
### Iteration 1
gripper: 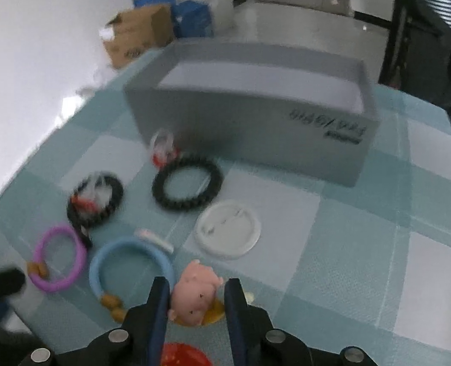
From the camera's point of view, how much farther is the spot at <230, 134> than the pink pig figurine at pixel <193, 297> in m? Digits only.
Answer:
0.078

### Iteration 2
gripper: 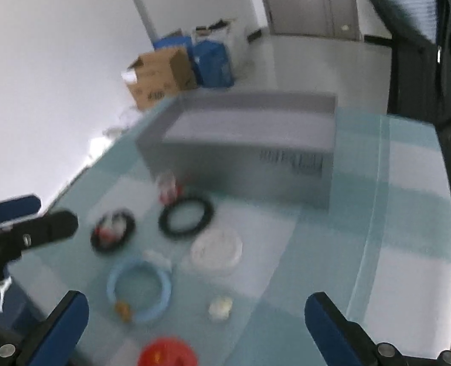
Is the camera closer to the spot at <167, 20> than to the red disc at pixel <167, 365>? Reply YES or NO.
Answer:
NO
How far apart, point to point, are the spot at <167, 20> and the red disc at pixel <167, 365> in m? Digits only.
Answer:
1.604

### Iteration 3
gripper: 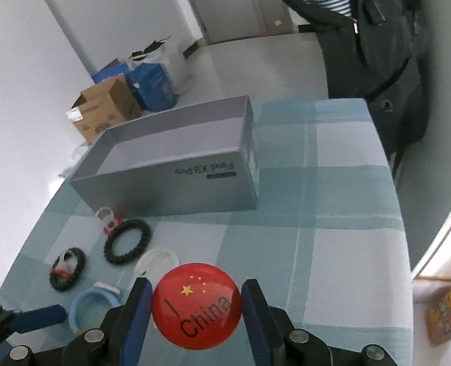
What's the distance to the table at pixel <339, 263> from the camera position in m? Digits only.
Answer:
0.168
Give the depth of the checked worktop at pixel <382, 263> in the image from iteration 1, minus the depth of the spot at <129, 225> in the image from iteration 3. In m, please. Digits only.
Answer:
-0.107
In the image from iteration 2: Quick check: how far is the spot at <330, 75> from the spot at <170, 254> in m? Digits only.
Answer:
1.529

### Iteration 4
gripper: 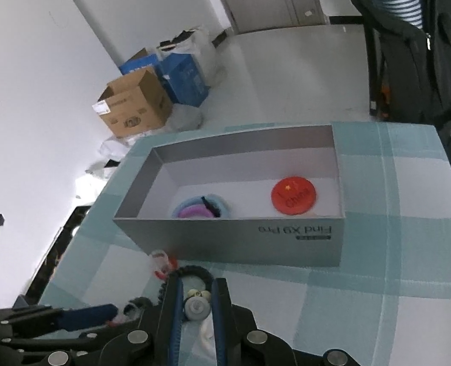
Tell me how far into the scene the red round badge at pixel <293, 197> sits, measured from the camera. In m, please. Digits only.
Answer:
0.235
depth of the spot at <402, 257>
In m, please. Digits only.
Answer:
0.165
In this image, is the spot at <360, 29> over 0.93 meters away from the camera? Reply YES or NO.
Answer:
YES
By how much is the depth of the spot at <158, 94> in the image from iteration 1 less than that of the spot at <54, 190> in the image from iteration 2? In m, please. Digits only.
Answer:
0.775

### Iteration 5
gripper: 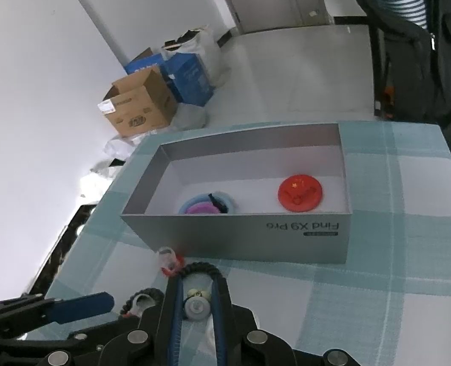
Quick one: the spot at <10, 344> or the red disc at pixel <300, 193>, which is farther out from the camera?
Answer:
red disc at pixel <300, 193>
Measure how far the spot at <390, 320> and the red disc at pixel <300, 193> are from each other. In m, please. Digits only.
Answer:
0.136
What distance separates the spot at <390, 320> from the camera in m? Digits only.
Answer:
0.138

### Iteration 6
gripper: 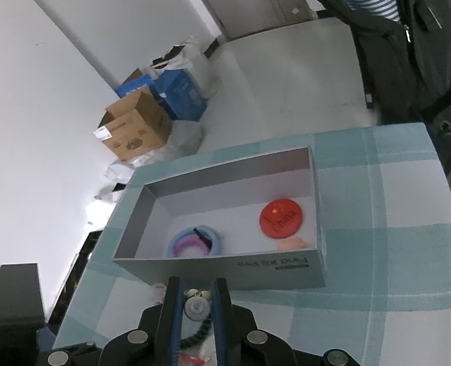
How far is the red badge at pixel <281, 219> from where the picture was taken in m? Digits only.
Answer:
0.240
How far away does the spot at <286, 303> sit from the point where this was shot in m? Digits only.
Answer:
0.190
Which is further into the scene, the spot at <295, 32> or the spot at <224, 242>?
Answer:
spot at <295, 32>
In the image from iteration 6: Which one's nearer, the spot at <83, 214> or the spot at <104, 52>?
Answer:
spot at <83, 214>
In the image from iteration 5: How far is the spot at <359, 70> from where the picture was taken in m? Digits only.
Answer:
1.189
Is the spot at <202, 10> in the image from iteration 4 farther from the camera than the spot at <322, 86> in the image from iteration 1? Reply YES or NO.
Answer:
YES
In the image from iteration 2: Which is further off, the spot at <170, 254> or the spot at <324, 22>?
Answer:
spot at <324, 22>
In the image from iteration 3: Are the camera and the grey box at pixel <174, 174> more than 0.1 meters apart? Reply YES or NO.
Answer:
YES
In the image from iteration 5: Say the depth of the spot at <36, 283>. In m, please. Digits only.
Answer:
0.797
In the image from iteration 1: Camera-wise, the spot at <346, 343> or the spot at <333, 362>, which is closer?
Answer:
spot at <333, 362>
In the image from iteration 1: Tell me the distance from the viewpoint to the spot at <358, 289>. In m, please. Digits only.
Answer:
0.134
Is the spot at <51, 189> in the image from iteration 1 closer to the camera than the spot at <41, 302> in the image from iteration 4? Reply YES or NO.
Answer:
YES
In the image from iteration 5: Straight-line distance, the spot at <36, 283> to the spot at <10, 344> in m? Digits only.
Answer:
1.001
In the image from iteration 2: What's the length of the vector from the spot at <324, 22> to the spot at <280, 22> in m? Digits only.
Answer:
0.418
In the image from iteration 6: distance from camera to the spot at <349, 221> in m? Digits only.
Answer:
0.215
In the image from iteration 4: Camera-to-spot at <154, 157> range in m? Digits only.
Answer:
0.269
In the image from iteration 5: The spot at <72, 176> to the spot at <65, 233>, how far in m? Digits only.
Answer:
0.249
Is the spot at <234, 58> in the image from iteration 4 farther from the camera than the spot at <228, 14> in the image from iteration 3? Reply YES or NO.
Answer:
NO
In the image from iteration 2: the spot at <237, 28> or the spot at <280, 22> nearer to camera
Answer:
spot at <237, 28>
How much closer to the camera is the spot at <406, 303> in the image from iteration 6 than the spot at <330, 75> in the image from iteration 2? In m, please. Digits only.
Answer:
1.239
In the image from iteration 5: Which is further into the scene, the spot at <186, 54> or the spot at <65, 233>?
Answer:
spot at <186, 54>
